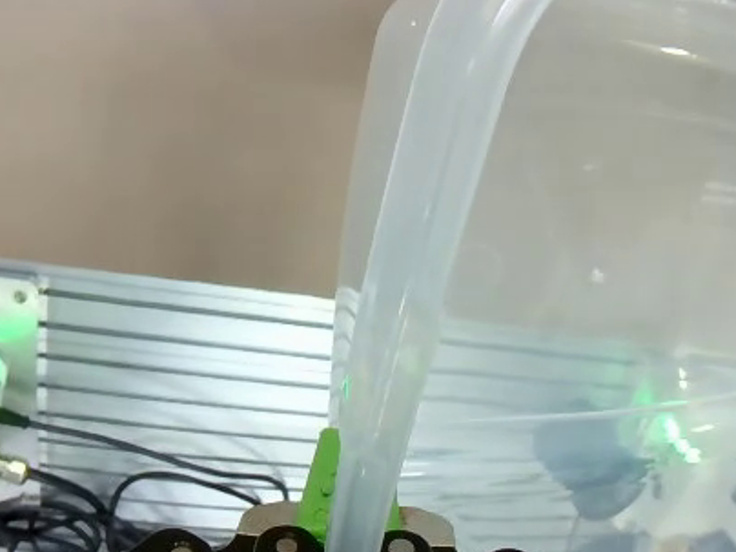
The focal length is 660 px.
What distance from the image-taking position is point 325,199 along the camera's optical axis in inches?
14.82

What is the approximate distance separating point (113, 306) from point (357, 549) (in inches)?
18.04

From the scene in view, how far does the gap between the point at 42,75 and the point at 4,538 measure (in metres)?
0.481

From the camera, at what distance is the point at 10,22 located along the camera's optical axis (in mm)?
299

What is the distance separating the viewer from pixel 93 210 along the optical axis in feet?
1.145

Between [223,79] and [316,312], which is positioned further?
[316,312]

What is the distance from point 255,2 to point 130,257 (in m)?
0.160

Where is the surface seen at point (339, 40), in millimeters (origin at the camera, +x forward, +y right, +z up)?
(343, -14, 128)

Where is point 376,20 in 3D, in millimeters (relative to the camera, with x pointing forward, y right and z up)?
(343, 6, 139)

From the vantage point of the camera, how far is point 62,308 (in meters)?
0.505

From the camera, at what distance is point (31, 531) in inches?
21.90

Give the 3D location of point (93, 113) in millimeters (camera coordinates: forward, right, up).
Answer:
(329, -146, 90)

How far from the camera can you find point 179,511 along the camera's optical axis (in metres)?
0.601

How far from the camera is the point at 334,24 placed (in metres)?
0.340

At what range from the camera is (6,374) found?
499mm

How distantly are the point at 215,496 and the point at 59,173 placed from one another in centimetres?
38.3

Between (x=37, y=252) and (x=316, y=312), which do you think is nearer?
(x=37, y=252)

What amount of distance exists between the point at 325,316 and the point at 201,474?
0.647 ft

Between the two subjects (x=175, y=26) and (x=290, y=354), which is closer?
(x=175, y=26)

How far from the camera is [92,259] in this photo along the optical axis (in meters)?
0.359

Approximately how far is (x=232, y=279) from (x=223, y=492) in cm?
31.0
